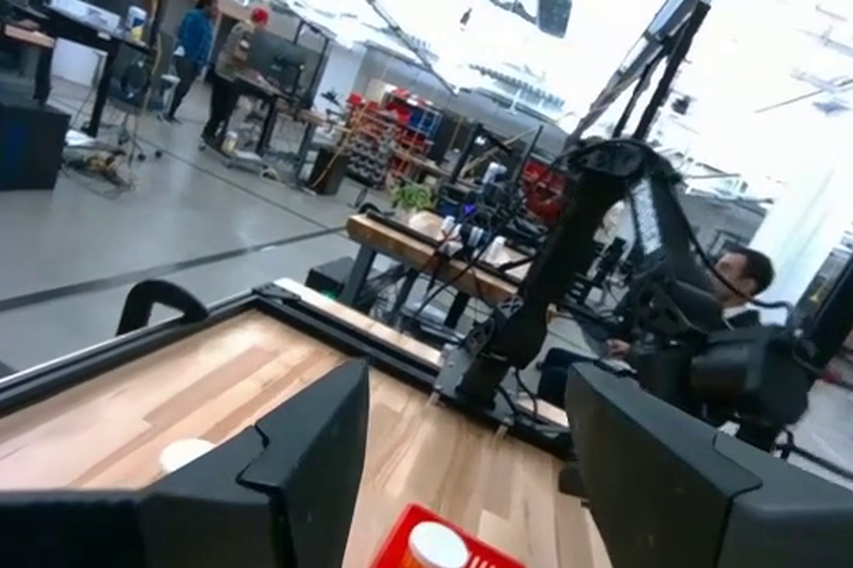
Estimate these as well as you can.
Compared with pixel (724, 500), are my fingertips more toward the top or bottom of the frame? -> The fingertips are nearer the top of the frame than pixel (724, 500).
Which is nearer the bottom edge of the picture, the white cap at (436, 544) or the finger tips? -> The white cap at (436, 544) is closer to the bottom edge than the finger tips.
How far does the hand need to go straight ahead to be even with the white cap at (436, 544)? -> Around 21.2 cm to go.
